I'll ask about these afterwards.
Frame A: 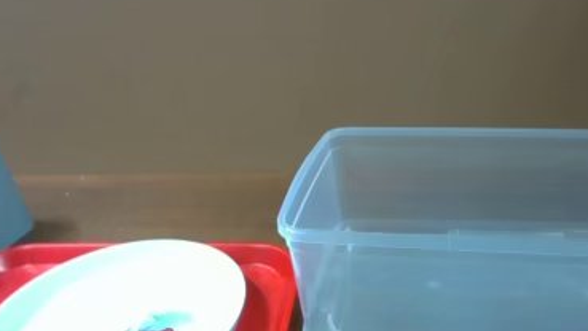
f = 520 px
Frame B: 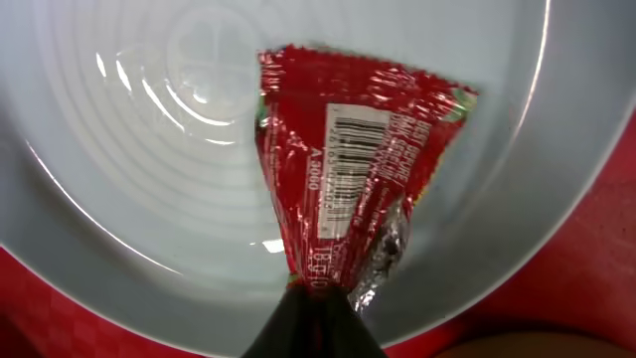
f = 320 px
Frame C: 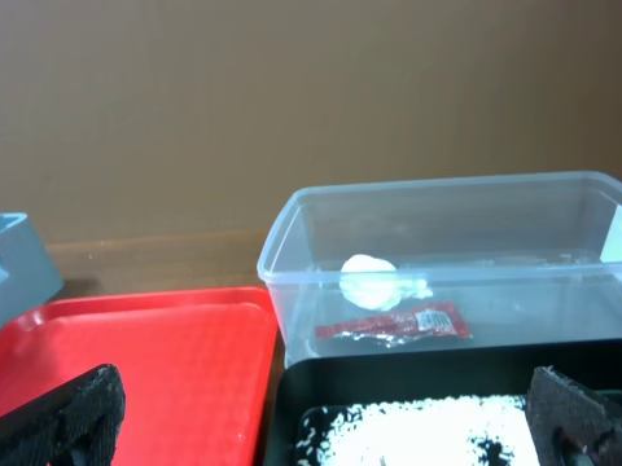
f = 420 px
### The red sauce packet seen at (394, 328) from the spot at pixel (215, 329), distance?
7.8 inches.

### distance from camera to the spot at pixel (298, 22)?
20.6 inches.

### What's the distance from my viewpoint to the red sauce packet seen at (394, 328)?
12.1 inches.

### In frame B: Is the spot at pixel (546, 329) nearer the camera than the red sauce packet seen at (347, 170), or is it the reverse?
The red sauce packet seen at (347, 170).

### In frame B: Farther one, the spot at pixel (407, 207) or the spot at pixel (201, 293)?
The spot at pixel (201, 293).

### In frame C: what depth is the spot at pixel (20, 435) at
2.6 inches.

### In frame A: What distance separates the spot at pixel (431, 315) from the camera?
12.0 inches.

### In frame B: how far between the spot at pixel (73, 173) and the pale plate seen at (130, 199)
0.9 inches.

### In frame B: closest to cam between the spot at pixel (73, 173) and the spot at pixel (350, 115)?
The spot at pixel (350, 115).

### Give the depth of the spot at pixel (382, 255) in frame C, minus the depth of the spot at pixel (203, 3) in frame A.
-4.3 inches.

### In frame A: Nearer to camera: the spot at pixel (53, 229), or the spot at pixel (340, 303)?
The spot at pixel (340, 303).

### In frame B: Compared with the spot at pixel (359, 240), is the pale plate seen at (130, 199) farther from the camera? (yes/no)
Yes.

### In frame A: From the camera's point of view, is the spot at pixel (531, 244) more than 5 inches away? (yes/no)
Yes.

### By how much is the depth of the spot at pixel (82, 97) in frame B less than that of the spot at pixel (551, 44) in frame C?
16.2 inches.

